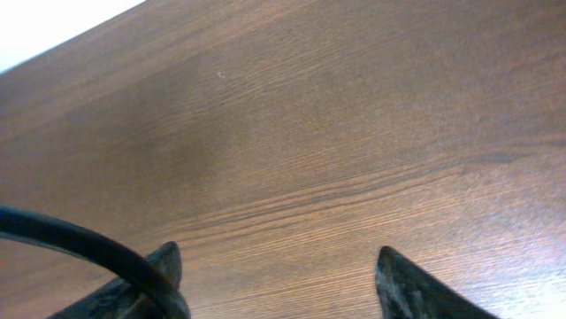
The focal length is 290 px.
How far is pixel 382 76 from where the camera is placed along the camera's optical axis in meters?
0.341

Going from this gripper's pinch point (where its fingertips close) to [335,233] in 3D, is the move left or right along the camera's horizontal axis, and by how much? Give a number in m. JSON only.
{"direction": "right", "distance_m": 0.061}

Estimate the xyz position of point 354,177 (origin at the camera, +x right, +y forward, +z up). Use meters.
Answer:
(0.083, 0.325, -0.022)

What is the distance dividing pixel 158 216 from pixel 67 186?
181 mm

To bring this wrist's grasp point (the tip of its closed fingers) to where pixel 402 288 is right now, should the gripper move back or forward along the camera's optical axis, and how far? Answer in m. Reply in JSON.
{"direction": "back", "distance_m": 0.019}

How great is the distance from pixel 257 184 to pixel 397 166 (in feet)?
0.537

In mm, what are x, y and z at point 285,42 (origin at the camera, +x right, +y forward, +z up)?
(6, 389, 157)

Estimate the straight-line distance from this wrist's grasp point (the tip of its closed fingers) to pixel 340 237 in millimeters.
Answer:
236

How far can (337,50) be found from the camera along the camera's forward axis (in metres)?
0.365

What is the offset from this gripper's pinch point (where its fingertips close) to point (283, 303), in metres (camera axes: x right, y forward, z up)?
(0.003, 0.222, -0.126)

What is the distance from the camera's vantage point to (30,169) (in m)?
0.474

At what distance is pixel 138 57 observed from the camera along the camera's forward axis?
460 millimetres

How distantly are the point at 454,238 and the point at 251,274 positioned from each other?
0.220 meters

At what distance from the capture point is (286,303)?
31.6 cm

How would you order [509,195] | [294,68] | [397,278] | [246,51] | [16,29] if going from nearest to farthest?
1. [397,278]
2. [509,195]
3. [294,68]
4. [246,51]
5. [16,29]

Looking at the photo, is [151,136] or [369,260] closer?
[369,260]

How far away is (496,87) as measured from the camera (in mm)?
304

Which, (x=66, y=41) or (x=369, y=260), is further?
(x=66, y=41)

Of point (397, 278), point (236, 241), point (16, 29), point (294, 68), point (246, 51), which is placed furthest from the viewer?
point (16, 29)

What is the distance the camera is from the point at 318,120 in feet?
1.154

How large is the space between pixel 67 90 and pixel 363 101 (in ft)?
1.613

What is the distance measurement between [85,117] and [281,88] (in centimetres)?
33.3

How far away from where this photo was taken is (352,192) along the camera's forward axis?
1.057ft

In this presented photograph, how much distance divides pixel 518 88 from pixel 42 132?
0.684 metres

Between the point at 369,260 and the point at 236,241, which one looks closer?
the point at 369,260

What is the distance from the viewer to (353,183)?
32.4 centimetres

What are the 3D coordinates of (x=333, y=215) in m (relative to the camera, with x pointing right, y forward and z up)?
(0.059, 0.322, -0.065)
